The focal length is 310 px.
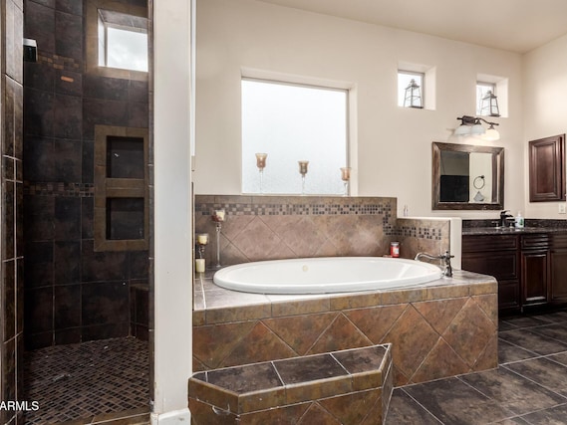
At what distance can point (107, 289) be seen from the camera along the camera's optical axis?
246 centimetres

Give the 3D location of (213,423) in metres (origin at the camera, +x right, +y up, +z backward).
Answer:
(-0.31, -0.94, -1.39)

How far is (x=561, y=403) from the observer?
1685 millimetres

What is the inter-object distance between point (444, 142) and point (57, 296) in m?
4.01

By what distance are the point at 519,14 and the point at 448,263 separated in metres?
2.77

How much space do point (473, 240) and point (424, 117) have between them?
4.75 ft

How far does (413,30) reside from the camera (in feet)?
11.2

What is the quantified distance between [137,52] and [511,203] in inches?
174

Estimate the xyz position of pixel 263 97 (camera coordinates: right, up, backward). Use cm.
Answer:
(-20, 116, -313)

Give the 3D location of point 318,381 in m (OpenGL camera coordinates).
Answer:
(0.16, -0.77, -1.42)

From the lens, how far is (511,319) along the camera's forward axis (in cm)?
308

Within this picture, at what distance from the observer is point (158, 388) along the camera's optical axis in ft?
4.71

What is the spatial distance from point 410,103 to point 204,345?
3.31 meters

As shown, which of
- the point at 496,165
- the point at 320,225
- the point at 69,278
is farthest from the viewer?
the point at 496,165

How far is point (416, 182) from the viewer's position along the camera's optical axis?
3.46m

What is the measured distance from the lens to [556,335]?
265 cm

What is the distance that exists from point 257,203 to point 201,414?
68.2 inches

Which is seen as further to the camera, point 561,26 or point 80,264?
point 561,26

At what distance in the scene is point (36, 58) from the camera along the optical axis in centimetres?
218

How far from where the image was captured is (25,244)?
2.27 m

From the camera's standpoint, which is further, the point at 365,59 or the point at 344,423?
the point at 365,59

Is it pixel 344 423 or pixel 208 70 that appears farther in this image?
pixel 208 70

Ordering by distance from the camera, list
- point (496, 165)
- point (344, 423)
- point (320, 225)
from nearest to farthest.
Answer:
point (344, 423), point (320, 225), point (496, 165)
